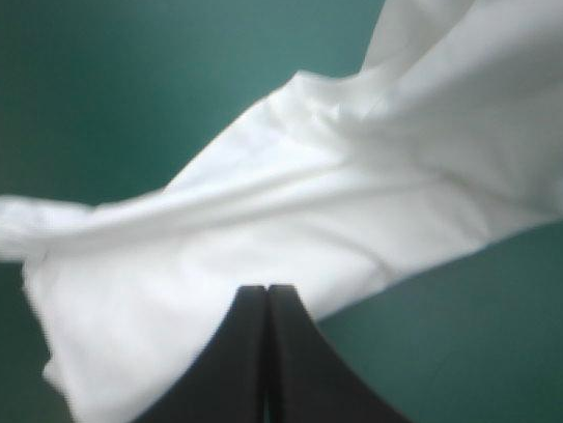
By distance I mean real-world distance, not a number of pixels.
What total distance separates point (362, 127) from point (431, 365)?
150mm

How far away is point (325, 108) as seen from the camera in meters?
0.322

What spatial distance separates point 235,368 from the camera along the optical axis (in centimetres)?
8.2

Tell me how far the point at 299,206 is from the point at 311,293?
0.172 ft

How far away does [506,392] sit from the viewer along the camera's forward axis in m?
0.315

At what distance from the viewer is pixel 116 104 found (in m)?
0.345

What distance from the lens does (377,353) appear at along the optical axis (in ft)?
1.051

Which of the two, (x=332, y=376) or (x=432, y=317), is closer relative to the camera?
(x=332, y=376)

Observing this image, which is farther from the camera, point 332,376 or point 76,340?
point 76,340

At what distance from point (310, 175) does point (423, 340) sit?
0.398ft

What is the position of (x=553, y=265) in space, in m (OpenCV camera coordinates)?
(0.164, 0.033, 0.322)

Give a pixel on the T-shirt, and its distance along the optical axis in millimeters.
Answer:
(333, 201), 313 millimeters

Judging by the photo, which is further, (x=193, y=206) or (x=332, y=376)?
(x=193, y=206)

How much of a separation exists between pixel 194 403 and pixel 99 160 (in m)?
0.296

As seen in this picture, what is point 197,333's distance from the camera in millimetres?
308

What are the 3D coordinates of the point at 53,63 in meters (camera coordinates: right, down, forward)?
(-0.158, -0.103, 0.350)

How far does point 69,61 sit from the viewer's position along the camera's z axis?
0.349 meters

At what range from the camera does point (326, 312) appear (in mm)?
317
